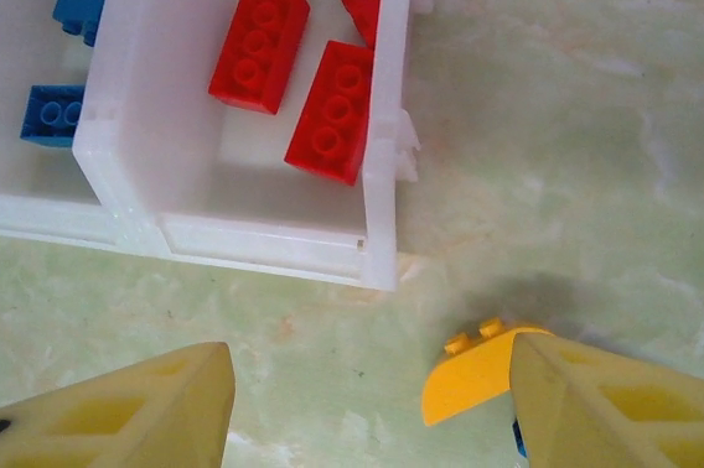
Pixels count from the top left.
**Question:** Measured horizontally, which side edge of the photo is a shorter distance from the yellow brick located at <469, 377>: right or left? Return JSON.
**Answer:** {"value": "right"}

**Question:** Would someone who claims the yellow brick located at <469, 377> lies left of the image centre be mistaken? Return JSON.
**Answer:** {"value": "yes"}

